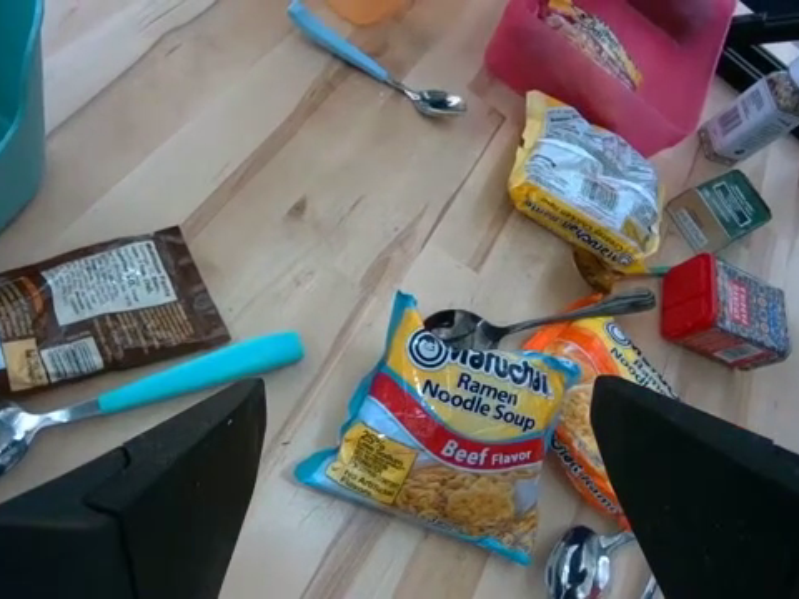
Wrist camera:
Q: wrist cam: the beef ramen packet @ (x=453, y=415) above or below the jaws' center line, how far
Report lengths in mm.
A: Down by 92 millimetres
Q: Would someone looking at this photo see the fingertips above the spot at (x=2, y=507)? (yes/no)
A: Yes
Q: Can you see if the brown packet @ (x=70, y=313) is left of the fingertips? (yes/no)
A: Yes
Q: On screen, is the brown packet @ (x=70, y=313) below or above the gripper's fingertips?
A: Above
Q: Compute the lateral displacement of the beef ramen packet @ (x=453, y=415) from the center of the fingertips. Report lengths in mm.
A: Right by 26 millimetres
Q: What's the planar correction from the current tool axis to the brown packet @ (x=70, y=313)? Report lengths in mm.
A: Left by 167 millimetres, down by 41 millimetres
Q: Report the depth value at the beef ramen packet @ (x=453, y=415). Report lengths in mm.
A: 276 millimetres
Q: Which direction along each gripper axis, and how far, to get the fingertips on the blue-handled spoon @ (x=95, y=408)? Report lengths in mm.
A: Left by 150 millimetres, down by 81 millimetres, forward by 131 millimetres
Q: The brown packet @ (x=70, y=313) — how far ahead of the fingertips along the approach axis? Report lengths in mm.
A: 154 millimetres
